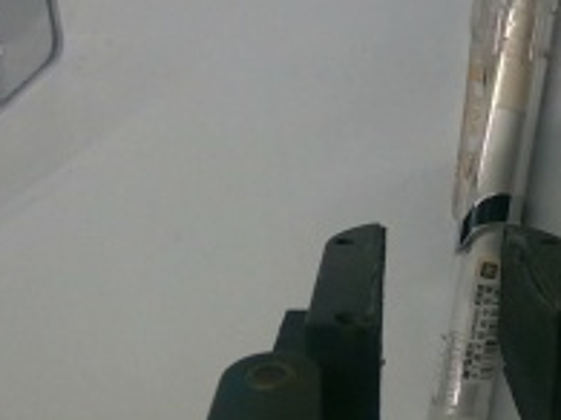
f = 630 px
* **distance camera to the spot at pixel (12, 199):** 26.3 cm
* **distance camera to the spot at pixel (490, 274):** 9.4 cm
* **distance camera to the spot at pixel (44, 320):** 24.6 cm
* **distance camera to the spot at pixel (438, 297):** 13.1 cm
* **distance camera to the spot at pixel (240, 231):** 17.5 cm
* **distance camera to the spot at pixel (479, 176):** 9.7 cm
